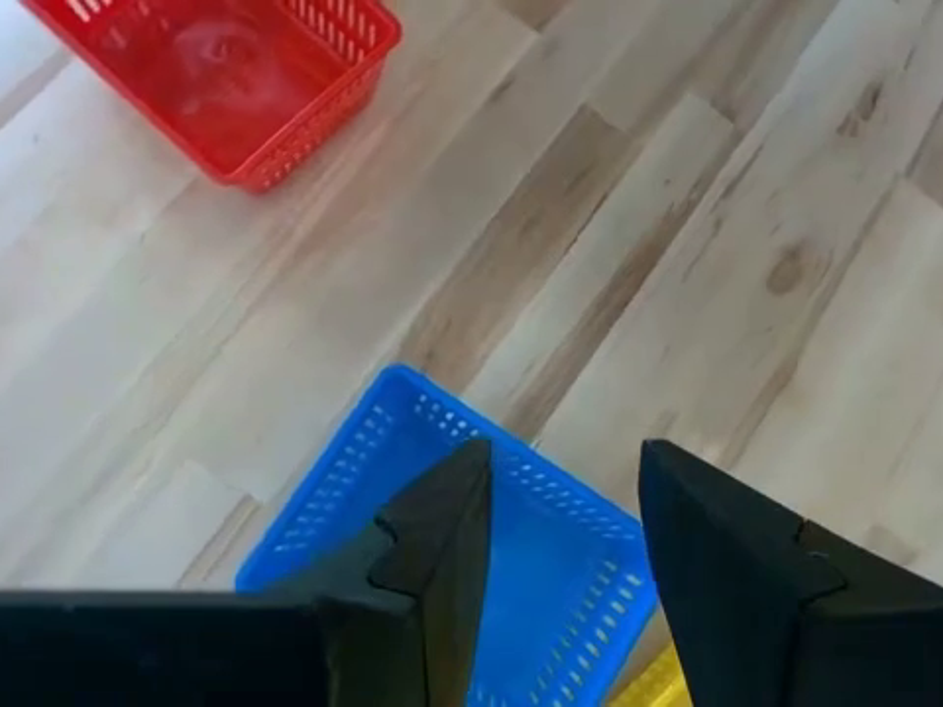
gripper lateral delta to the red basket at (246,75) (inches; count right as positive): -6.2
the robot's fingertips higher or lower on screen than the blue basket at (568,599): higher
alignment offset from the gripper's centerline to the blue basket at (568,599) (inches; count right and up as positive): (0.6, -6.8)
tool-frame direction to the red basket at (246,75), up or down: up
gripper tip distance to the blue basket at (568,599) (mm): 243
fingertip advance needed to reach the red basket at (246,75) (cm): 27.3
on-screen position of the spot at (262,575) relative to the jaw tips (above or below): below
